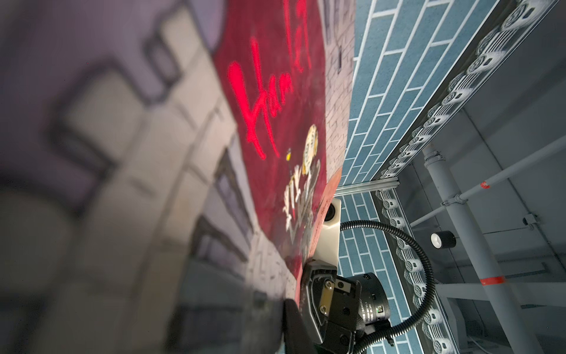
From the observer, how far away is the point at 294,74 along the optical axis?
0.065m

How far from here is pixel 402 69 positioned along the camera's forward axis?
0.387 m

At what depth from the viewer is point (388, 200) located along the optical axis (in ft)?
2.741

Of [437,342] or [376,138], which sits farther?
[437,342]

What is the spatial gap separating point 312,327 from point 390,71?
44.0 centimetres

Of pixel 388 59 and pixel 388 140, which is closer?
pixel 388 59

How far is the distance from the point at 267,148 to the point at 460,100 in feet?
2.118

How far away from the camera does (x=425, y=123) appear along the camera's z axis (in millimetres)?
543

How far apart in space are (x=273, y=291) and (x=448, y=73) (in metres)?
0.551

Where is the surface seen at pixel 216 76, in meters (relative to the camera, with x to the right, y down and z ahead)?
(-0.014, -0.024, 0.044)

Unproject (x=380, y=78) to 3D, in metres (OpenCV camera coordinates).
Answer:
(0.210, -0.209, 0.400)

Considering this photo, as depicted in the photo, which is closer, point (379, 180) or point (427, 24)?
point (427, 24)

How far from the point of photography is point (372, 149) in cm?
62.4

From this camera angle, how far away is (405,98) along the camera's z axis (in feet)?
1.494

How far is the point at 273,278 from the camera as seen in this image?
0.081 meters

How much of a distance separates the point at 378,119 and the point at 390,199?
45.2 cm

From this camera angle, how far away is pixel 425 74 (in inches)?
15.97
